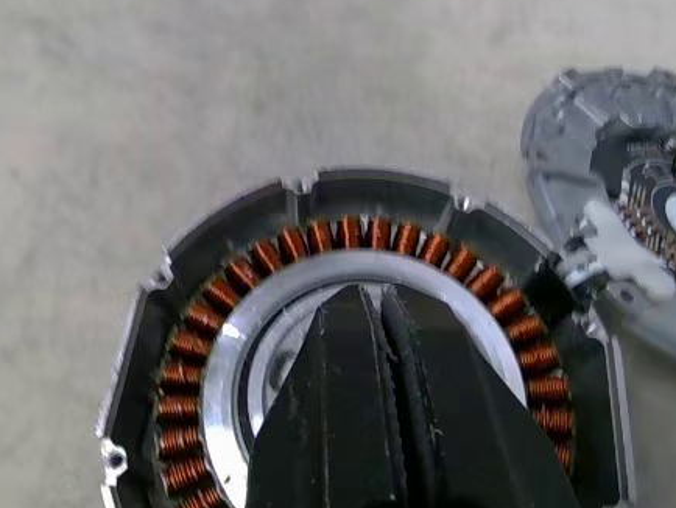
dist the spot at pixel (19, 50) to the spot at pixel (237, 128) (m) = 0.071
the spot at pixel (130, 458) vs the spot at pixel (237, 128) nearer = spot at pixel (130, 458)
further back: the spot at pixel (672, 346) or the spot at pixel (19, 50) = spot at pixel (19, 50)
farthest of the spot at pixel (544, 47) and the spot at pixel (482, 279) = spot at pixel (544, 47)
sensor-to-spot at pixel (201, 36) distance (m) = 0.179
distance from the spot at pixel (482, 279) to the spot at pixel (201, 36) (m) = 0.112
